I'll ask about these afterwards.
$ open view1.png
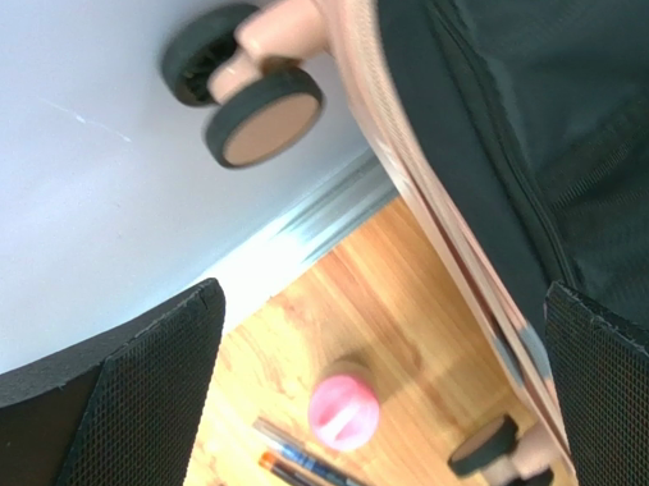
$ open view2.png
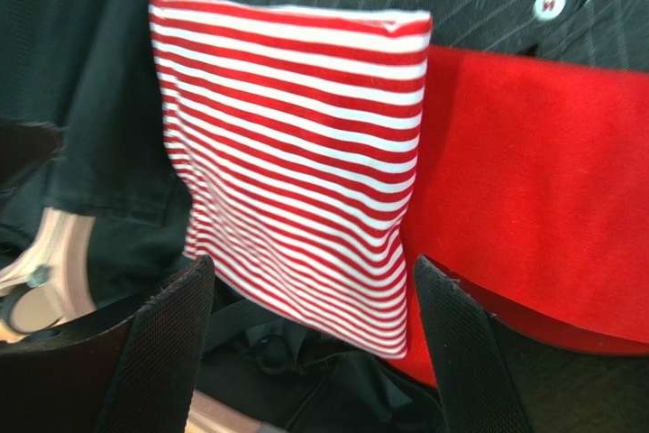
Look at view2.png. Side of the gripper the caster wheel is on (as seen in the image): left
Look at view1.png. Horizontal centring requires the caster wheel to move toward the left.
